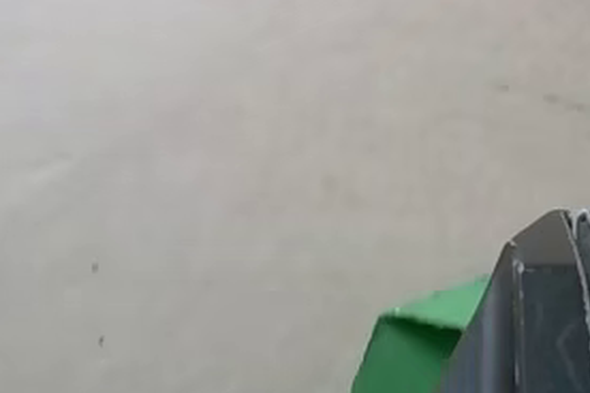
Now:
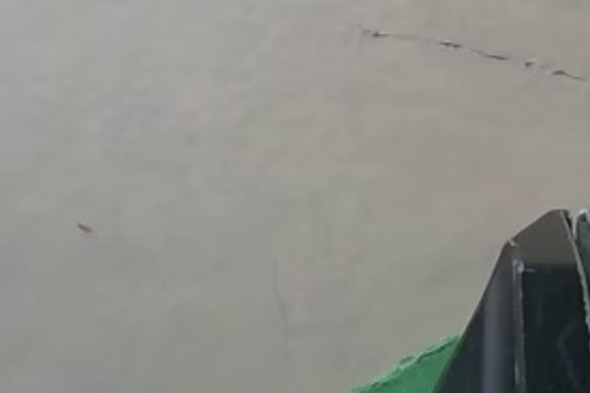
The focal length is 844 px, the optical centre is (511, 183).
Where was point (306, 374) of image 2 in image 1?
[452, 294]
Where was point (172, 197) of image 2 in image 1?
[373, 186]
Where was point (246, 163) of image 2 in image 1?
[418, 170]
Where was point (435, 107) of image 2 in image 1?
[535, 147]
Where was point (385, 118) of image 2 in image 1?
[504, 151]
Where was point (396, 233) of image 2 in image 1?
[508, 220]
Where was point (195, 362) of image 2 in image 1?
[388, 280]
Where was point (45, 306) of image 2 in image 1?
[301, 240]
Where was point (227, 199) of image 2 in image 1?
[406, 190]
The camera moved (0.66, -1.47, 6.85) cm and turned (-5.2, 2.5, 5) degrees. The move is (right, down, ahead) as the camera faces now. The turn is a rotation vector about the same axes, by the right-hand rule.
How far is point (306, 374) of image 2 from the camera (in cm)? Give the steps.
Same point in image 1: (452, 294)
Lens distortion: small
With the camera's turn undone = (452, 294) rotated by (5.2, -2.5, -5) degrees = (422, 223)
Disparity in y = 223 - 374 = -151 px
Pixels from centre = 223 - 183 = 40 px
Depth = (focal length * move down - pixels from centre * move ahead) / disparity = (844 * (-1.47) - 40 * 6.85) / (-151) = (-1240.68 - 274) / (-151) = -1514.68 / (-151) = 10.0 cm
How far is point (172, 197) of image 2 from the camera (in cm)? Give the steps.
Same point in image 1: (373, 186)
Lens distortion: small
With the camera's turn undone = (373, 186) rotated by (5.2, -2.5, -5) degrees = (332, 123)
Disparity in x = 332 - 172 = 160 px
Pixels from centre = 332 - 511 = -179 px
Depth = (focal length * move right - pixels from centre * move ahead) / disparity = (844 * 0.66 - (-179) * 6.85) / 160 = (557.04 - (-1226.15)) / 160 = 1783.19 / 160 = 11.1 cm
